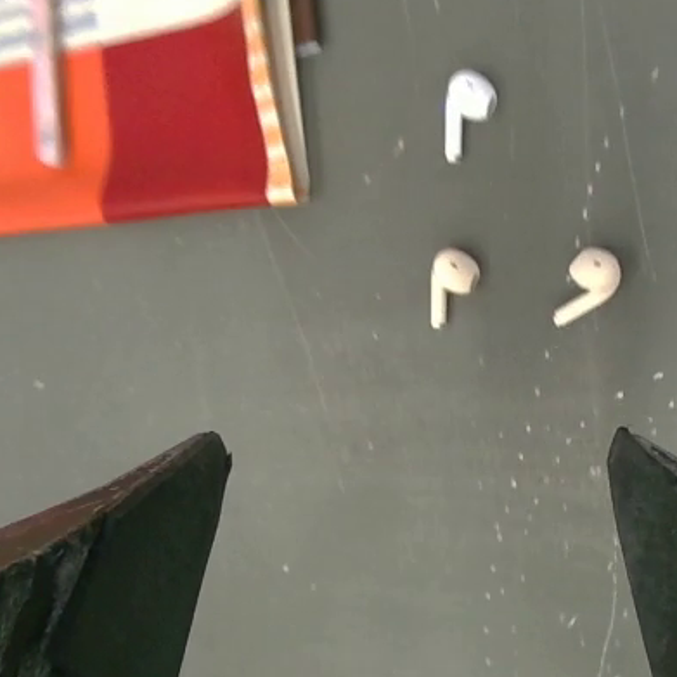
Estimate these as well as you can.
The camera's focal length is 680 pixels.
Q1. Tell me the sideways offset of the white earbud seen at (594, 269) relative to the end effector.
A1. Right 60 mm.

Q2. how much further forward from the fingertips to the white earbud seen at (594, 269)
A2. 96 mm.

